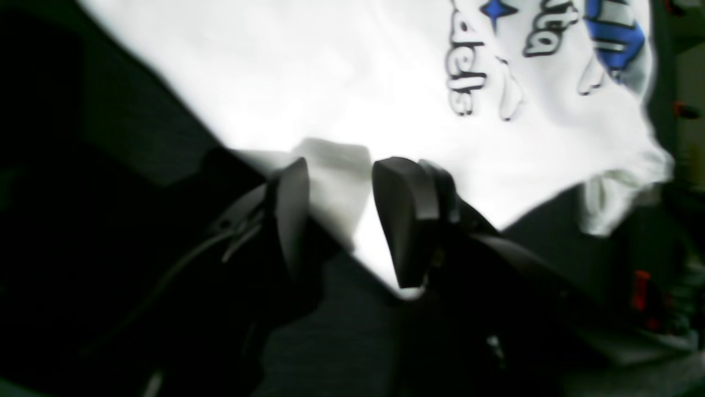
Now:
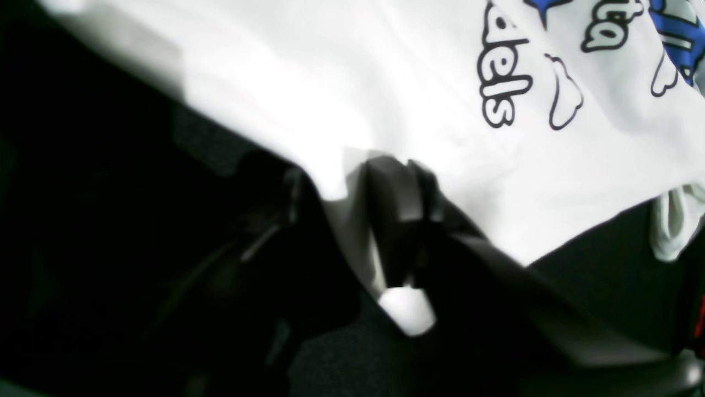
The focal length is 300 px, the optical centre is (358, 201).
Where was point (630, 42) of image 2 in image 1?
[564, 48]
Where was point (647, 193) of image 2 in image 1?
[575, 175]
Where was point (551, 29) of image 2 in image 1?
[500, 35]
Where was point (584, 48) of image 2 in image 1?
[524, 54]
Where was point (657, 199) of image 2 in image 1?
[585, 183]
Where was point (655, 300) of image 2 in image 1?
[582, 266]
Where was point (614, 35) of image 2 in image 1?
[550, 42]
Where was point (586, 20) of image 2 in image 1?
[528, 29]
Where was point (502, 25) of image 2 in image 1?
[464, 28]
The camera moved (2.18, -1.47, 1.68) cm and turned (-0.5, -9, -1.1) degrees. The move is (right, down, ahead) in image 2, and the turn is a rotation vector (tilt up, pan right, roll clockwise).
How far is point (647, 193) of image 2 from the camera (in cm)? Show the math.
Match in image 1: (575, 175)
Lens distortion: small
Corrected for the turn = (575, 175) rotated by (0.5, 9, 1.1) degrees = (658, 174)
Parallax in y = 174 - 193 = -19 px
Pixels from centre = 174 - 201 = -27 px
Depth = (focal length * move down - pixels from centre * move ahead) / parallax = (300 * (-1.47) - (-27) * 1.68) / (-19) = (-441 - (-45.36)) / (-19) = -395.64 / (-19) = 20.8 cm
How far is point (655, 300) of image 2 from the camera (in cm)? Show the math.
Match in image 1: (582, 266)
Lens distortion: small
Corrected for the turn = (582, 266) rotated by (0.5, 9, 1.1) degrees = (664, 278)
Parallax in y = 278 - 300 = -22 px
Pixels from centre = 278 - 201 = 77 px
Depth = (focal length * move down - pixels from centre * move ahead) / parallax = (300 * (-1.47) - 77 * 1.68) / (-22) = (-441 - 129.36) / (-22) = -570.36 / (-22) = 25.9 cm
